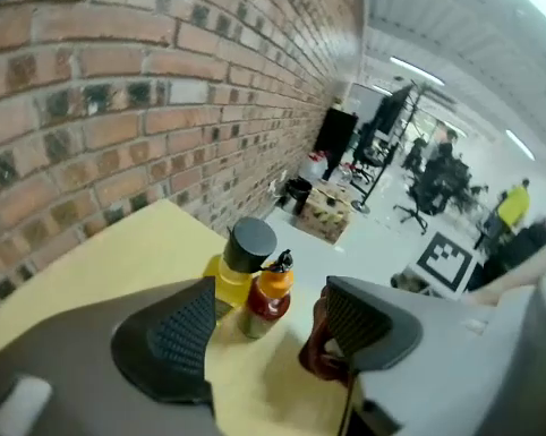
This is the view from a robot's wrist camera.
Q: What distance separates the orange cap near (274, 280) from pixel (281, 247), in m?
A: 1.247
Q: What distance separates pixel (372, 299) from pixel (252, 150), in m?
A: 0.779
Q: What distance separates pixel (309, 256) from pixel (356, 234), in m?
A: 0.704
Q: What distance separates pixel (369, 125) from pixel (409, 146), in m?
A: 1.686
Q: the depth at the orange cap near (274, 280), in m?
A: 0.162
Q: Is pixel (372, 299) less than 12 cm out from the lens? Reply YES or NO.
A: YES.
